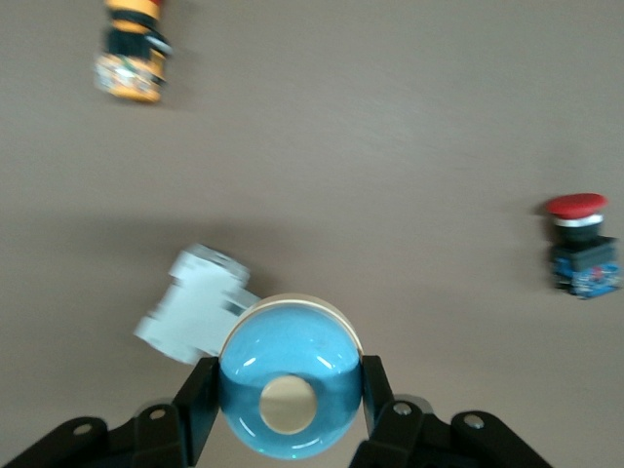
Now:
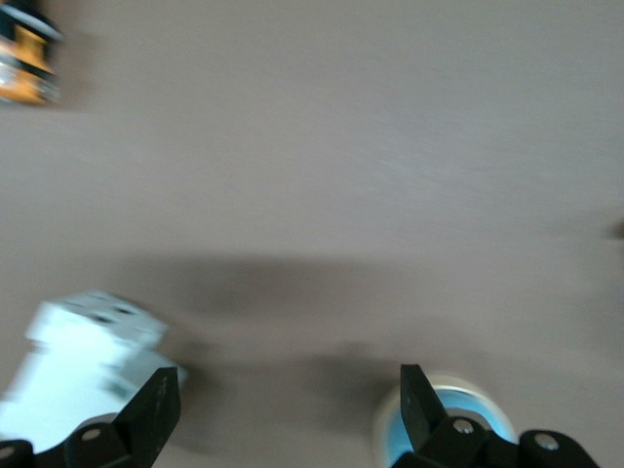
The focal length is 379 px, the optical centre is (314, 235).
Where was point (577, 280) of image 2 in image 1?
[511, 239]
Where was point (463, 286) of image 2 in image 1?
[446, 242]
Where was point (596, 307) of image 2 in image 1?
[520, 256]
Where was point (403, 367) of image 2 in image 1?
on the gripper
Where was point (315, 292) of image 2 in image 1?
[354, 246]
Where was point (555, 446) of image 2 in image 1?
on the gripper
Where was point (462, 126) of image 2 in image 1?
[453, 140]
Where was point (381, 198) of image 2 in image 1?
[400, 185]
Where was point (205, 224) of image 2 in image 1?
[280, 198]
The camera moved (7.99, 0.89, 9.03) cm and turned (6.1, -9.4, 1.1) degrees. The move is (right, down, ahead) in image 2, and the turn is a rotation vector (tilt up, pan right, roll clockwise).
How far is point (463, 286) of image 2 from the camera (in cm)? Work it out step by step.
Same point in image 1: (446, 242)
Lens distortion: small
With the camera's turn undone = (446, 242) rotated by (-6.1, 9.4, -1.1) degrees = (523, 281)
Shift in x = 523 − 463 = 60 px
Pixels from centre = 523 − 314 = 209 px
Depth = (focal length × move right − pixels from centre × move ahead) ÷ shift = (379 × 7.99 − 209 × 9.03) ÷ 60 = (3028.21 − 1887.27) ÷ 60 = 1140.94 ÷ 60 = 19.0 cm
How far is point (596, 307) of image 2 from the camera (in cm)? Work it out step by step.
Same point in image 1: (520, 256)
Lens distortion: small
With the camera's turn undone = (520, 256) rotated by (-6.1, 9.4, -1.1) degrees = (613, 297)
Shift in x = 613 − 596 = 17 px
Pixels from centre = 613 − 314 = 299 px
Depth = (focal length × move right − pixels from centre × move ahead) ÷ shift = (379 × 7.99 − 299 × 9.03) ÷ 17 = (3028.21 − 2699.97) ÷ 17 = 328.24 ÷ 17 = 19.3 cm
